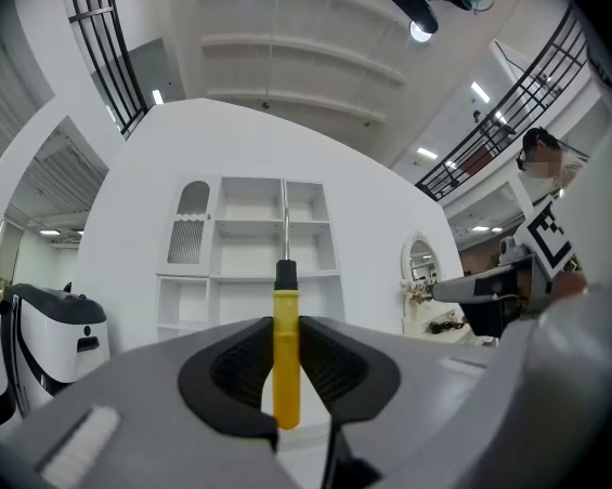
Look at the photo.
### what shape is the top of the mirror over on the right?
rounded arch

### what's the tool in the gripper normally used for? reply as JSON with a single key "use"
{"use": "turning screws"}

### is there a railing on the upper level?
Yes, there's a dark railing up there.

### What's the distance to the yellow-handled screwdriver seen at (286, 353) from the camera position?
0.10 m

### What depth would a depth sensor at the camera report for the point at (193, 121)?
1.31 m

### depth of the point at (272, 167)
1.33 m

